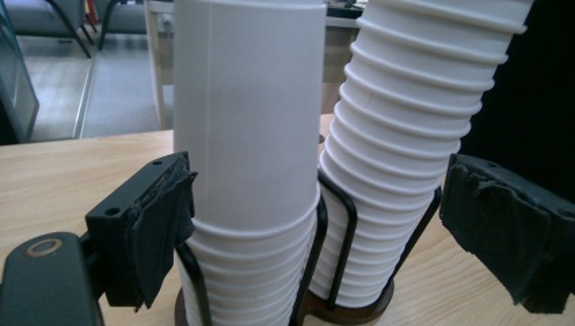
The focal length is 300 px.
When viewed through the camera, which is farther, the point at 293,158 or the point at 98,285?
the point at 293,158

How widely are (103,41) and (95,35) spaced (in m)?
0.181

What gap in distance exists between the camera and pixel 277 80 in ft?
0.380

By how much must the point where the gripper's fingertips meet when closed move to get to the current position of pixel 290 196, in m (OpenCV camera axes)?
(-0.008, 0.009, 0.033)

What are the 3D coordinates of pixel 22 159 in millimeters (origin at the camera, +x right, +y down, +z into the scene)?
(-350, -5, 386)

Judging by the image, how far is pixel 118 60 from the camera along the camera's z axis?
9.247 feet

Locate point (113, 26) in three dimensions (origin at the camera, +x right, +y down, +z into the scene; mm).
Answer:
(-1762, -1380, 2952)

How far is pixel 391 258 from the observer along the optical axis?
231 millimetres

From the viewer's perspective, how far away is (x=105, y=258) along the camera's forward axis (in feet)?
0.213

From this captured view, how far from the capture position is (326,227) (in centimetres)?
18.6

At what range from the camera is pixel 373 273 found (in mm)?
234

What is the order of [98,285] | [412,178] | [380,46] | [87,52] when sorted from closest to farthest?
1. [98,285]
2. [380,46]
3. [412,178]
4. [87,52]

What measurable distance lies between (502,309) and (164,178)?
1.152 feet

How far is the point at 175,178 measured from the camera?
8.5cm

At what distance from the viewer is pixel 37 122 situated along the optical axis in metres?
1.687

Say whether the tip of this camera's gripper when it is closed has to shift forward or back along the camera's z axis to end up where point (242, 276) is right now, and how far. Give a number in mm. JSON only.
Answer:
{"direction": "forward", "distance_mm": 45}

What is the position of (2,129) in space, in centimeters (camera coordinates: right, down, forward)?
(-114.2, -13.3, 117.0)

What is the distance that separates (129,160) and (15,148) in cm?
15.4

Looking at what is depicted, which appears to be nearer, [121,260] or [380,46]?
[121,260]

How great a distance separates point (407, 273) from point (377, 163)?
0.615 ft

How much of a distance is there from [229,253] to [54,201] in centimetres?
29.9

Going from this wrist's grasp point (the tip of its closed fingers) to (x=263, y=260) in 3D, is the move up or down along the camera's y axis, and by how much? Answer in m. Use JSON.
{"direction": "down", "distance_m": 0.043}

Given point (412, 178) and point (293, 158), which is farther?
point (412, 178)

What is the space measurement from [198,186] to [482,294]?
31.7 centimetres

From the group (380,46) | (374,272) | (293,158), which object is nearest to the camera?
(293,158)

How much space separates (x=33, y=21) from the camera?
2.429 meters

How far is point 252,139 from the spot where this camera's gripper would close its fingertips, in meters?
0.031
